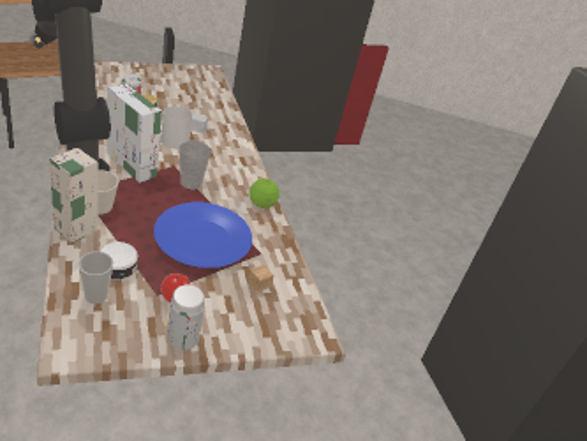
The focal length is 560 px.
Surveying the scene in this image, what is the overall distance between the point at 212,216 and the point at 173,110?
40.7 cm

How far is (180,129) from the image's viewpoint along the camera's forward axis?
1523 mm

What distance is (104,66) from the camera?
1.888 m

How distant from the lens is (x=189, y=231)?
1.289 metres

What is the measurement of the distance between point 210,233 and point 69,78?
48.2 cm

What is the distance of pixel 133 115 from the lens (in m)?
1.308

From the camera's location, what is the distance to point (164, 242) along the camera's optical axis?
48.34 inches

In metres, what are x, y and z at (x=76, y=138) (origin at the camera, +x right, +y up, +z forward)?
(-0.507, 0.189, 1.228)

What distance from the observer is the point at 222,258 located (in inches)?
48.65

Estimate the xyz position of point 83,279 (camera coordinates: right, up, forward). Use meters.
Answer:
(-0.402, -0.114, 1.027)

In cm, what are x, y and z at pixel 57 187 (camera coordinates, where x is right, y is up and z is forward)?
(-50.3, 6.7, 112.0)

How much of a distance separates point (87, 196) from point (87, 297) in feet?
0.725

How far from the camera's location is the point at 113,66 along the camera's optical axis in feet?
6.236

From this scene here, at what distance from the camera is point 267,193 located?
1.380 metres

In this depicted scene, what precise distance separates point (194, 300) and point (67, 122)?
1.768 ft

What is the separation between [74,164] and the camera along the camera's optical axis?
1090mm
